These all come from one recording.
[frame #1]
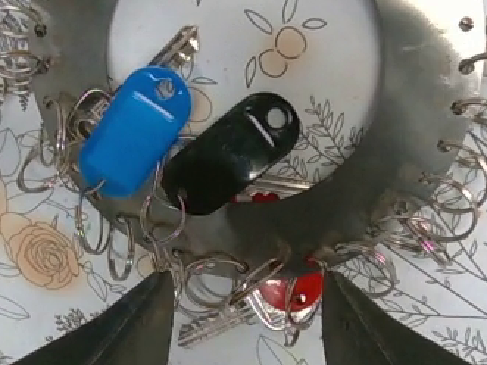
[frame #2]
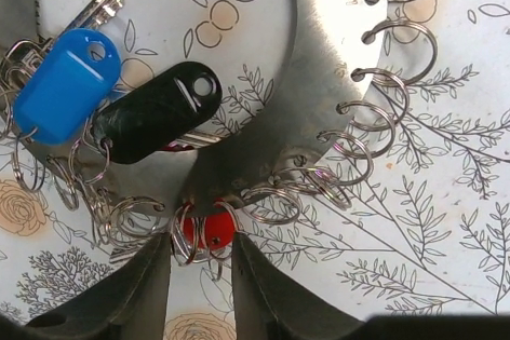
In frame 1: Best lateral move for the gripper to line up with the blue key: left.
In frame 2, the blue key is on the left.
